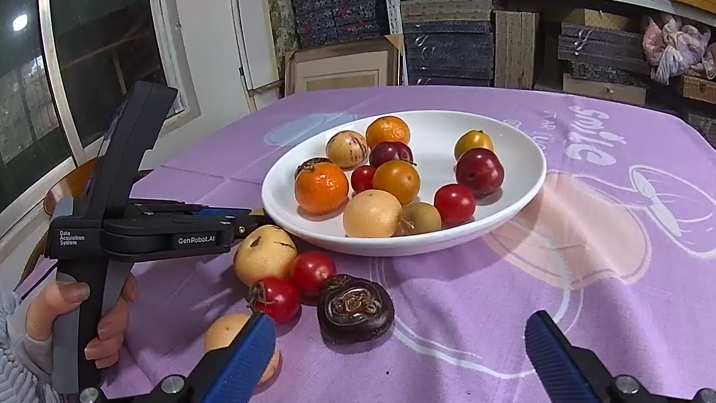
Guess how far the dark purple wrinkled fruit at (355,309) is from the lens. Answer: About 17.8 cm.
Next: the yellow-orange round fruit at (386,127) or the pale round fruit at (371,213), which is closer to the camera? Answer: The pale round fruit.
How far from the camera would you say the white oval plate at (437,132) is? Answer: About 38.1 cm.
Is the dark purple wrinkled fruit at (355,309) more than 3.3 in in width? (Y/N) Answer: N.
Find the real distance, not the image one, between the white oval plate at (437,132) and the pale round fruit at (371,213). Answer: About 19.5 cm.
